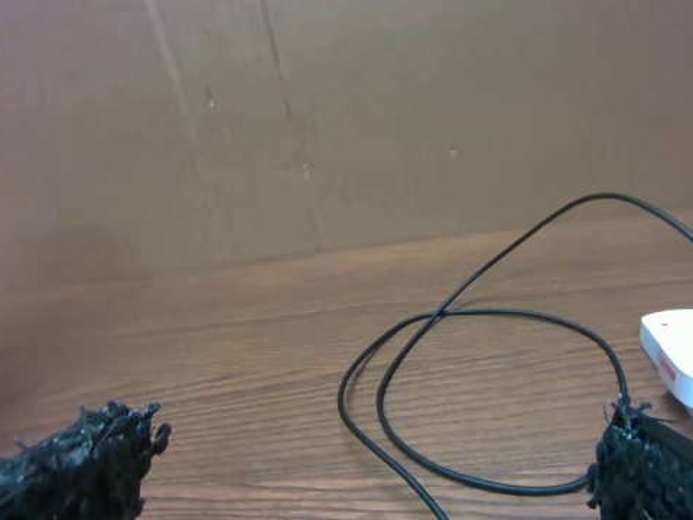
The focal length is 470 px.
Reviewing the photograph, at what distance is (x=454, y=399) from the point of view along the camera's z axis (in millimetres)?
357

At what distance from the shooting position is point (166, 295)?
0.650 m

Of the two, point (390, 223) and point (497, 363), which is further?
point (390, 223)

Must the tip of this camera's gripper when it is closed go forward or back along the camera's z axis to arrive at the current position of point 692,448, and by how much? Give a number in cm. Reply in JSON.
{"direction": "back", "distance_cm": 2.5}

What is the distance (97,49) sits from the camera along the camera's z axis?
608 mm

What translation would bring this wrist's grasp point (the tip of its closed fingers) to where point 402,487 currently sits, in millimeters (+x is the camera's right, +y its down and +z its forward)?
(30, 112, 204)

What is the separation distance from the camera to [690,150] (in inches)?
20.89

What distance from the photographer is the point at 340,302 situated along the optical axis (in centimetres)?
53.0

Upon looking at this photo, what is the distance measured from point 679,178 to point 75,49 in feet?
2.537

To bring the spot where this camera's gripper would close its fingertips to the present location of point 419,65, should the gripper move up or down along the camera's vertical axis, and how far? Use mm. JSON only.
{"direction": "up", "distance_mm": 265}

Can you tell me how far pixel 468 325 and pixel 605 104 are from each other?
322mm

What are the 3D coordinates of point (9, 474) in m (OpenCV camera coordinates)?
(-0.045, 0.029, 0.066)

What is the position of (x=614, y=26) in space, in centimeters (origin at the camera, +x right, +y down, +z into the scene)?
(29.6, -25.8, 49.2)

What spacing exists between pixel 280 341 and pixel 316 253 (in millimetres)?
208

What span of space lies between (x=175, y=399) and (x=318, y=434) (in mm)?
156

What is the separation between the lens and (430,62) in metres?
0.544

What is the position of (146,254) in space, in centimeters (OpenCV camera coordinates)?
(-29.7, -0.8, 72.2)

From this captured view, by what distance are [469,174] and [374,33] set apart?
204mm

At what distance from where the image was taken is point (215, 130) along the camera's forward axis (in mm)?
624

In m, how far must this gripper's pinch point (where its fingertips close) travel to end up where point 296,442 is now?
0.283

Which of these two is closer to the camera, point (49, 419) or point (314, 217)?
point (49, 419)

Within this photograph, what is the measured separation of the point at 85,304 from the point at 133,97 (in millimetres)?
294

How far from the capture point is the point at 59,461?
72 millimetres

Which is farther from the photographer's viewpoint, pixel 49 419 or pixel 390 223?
pixel 390 223

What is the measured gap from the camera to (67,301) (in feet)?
2.340

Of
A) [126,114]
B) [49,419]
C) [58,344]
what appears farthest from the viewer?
[126,114]

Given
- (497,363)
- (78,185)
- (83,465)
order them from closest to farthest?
(83,465)
(497,363)
(78,185)
